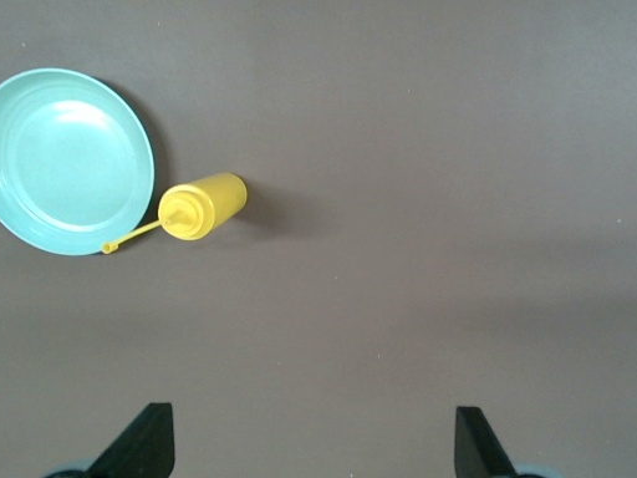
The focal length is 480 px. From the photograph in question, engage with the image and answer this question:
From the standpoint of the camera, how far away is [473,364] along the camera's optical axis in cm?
56.8

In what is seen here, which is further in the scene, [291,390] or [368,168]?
[291,390]

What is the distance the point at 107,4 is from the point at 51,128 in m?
0.147

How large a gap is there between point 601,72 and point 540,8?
9.4 cm

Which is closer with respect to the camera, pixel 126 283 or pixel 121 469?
pixel 121 469

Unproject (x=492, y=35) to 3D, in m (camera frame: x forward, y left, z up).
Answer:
(0.488, -0.180, 0.211)

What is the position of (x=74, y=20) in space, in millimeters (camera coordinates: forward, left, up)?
(523, 257, 231)

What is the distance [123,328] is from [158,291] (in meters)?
0.066

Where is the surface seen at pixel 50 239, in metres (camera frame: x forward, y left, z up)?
(0.561, 0.302, -0.001)

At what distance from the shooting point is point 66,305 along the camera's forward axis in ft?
1.957

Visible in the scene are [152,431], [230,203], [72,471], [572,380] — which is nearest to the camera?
[72,471]

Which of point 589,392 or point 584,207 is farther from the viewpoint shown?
point 589,392

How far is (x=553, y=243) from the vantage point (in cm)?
52.8

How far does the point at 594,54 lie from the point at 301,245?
373 mm

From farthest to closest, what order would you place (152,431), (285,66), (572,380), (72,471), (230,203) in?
1. (572,380)
2. (285,66)
3. (230,203)
4. (152,431)
5. (72,471)

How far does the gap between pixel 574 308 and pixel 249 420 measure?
1.370 feet

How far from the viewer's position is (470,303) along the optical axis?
551mm

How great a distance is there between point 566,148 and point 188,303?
0.464 m

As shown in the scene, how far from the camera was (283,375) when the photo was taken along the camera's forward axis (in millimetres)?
591

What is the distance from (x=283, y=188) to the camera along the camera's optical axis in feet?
1.773

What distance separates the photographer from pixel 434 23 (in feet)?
1.609

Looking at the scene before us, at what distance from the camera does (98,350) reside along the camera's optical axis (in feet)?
1.989

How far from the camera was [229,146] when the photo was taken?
536mm
